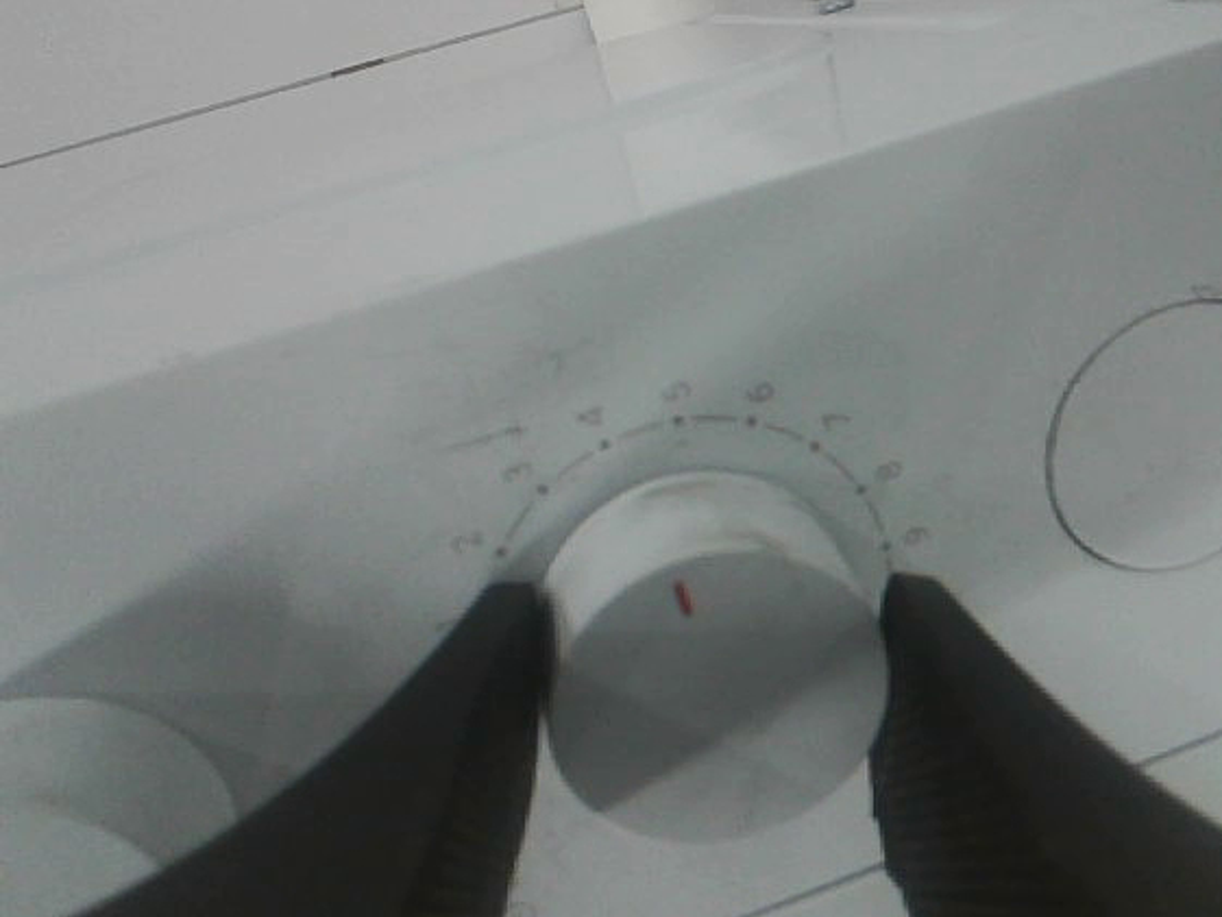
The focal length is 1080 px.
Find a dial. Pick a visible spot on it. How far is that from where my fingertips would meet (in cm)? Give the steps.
Where the fingertips would meet: at (700, 672), depth: about 12.0 cm
Dial: at (711, 661), depth: about 10.9 cm
Ahead = object depth - fingertip depth = 10.9 - 12.0 = -1.1 cm
Right of the fingertips: about 0.1 cm
Down from the fingertips: about -0.4 cm
Straight-line distance = sqrt(ahead^2 + right^2 + down^2) = sqrt((-1.1)^2 + 0.1^2 + (-0.4)^2) = 1.2 cm
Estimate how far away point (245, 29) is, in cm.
72.9
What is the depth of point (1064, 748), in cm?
8.6
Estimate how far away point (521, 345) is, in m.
0.113
